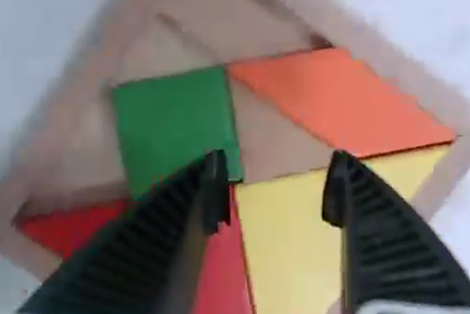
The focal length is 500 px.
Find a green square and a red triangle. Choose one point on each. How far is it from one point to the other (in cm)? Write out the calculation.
Green square: pixel (171, 129), depth ≈ 15.1 cm
Red triangle: pixel (71, 227), depth ≈ 15.6 cm
Gap across the image ≈ 4.4 cm
Depth gap = 15.6 - 15.1 = 0.5 cm
Straight-line distance = √(gap across the image² + depth gap²) = √(4.4² + 0.5²) = 4.4 cm
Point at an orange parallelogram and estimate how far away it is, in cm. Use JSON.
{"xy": [340, 100], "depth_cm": 15.1}
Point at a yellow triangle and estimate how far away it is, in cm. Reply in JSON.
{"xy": [290, 234], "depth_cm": 15.4}
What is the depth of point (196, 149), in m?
0.152
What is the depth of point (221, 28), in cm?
15.4
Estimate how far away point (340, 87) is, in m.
0.150
